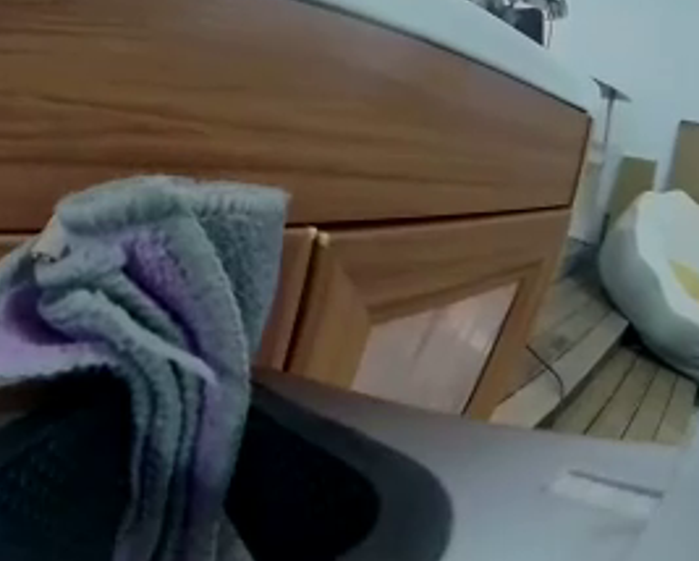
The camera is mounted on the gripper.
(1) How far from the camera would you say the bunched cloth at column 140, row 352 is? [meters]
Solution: 0.072
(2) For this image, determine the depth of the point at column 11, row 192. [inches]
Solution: 2.7
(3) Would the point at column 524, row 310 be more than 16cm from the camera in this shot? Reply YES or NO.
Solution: YES
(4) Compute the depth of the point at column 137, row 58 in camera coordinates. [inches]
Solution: 2.9
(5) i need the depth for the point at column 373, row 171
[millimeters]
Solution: 150
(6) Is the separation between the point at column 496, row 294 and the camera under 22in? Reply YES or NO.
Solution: YES
